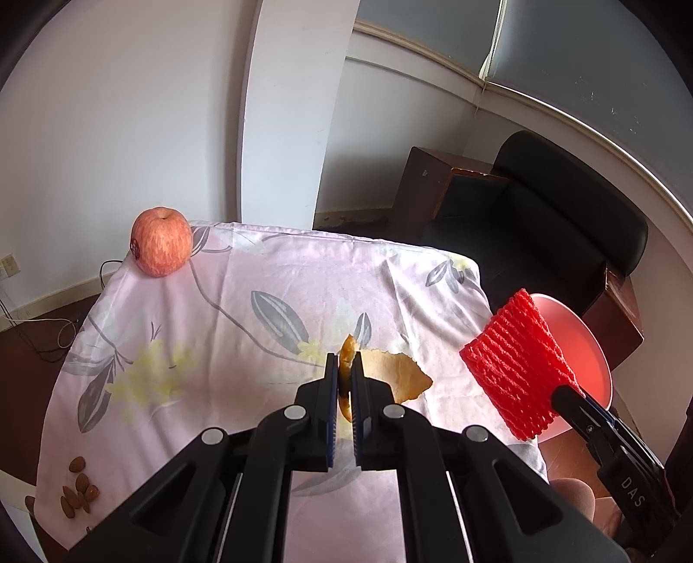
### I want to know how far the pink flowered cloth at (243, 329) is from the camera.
0.251 m

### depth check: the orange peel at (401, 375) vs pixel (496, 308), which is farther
pixel (496, 308)

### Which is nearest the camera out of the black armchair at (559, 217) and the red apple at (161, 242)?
the red apple

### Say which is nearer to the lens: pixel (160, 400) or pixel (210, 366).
pixel (160, 400)

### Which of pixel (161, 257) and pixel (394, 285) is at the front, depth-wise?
pixel (161, 257)

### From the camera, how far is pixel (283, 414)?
0.076 m

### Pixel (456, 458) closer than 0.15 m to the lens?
yes

